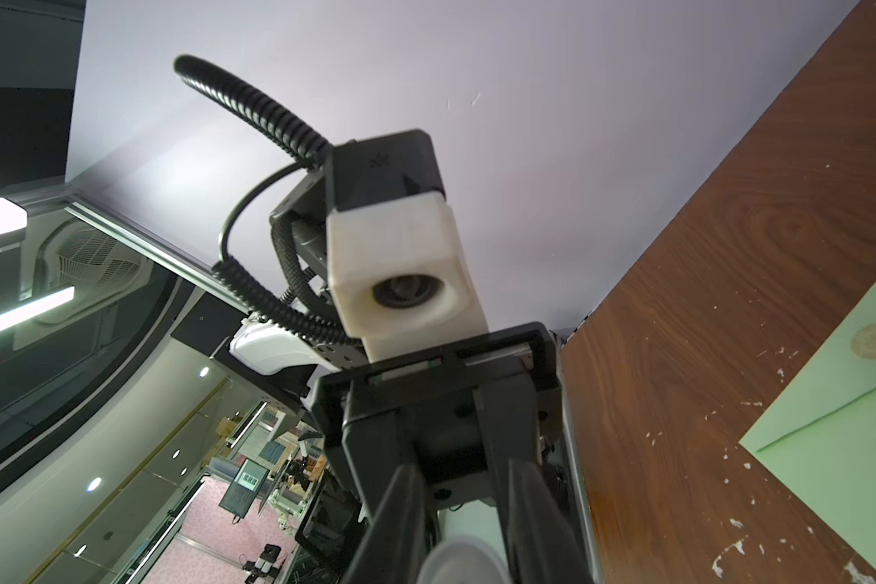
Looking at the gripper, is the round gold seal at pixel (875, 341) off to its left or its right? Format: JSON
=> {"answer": "right"}
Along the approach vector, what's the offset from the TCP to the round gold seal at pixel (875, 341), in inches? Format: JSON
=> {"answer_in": 6.8}
